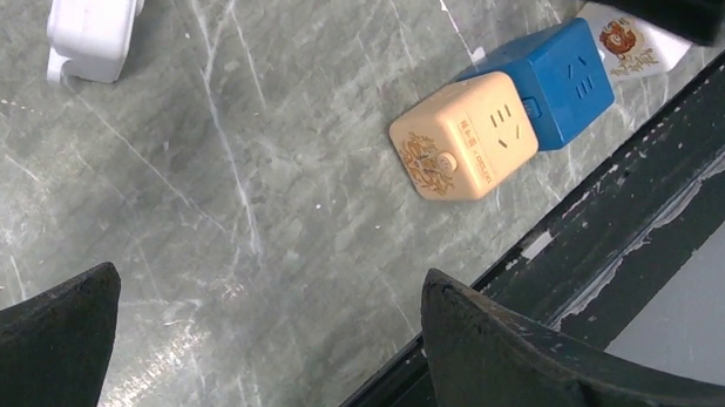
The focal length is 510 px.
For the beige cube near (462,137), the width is 0.075 m.
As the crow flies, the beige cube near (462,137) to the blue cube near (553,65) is 0.072 m.
